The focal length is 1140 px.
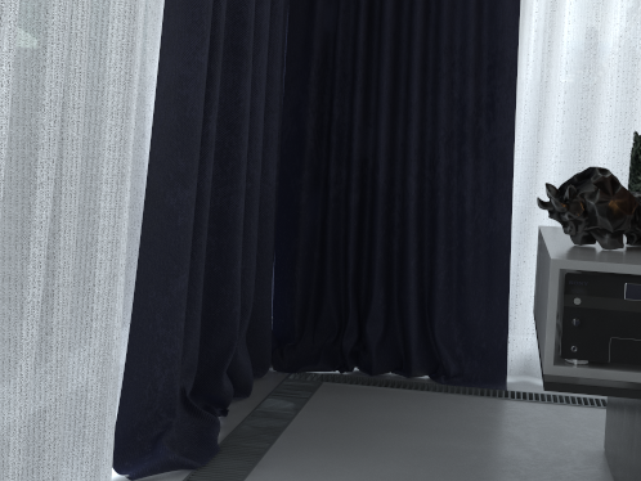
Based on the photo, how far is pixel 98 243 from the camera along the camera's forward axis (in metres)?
1.93

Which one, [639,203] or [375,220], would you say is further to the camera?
[375,220]

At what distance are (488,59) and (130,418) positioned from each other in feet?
5.07

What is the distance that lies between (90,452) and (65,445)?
0.16 feet

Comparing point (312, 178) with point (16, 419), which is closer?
point (16, 419)

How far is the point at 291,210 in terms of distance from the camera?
3330mm

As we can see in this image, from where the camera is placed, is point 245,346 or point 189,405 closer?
point 189,405

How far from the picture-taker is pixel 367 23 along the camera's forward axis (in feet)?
10.6

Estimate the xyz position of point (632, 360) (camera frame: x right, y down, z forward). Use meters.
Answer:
(0.50, 0.19, 1.82)

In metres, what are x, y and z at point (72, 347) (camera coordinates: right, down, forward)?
(-0.41, 0.18, 1.93)

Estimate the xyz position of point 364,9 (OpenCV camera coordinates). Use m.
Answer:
(0.13, -0.66, 3.21)

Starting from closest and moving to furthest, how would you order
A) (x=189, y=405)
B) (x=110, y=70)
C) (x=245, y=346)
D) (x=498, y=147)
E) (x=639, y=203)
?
(x=110, y=70) → (x=639, y=203) → (x=189, y=405) → (x=245, y=346) → (x=498, y=147)

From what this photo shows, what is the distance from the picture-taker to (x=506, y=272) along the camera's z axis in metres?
3.26

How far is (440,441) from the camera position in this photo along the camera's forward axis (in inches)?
104

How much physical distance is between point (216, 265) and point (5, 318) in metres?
1.06

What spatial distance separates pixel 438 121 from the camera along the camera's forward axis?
10.6 feet

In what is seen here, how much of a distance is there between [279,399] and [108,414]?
906 millimetres

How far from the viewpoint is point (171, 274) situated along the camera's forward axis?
2.31m

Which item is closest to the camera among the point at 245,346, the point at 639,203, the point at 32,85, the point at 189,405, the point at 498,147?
the point at 32,85

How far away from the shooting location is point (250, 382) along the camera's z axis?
9.61 ft

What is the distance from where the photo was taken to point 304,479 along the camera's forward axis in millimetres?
2299

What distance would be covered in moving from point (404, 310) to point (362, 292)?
0.53 feet

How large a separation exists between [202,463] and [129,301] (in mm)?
377
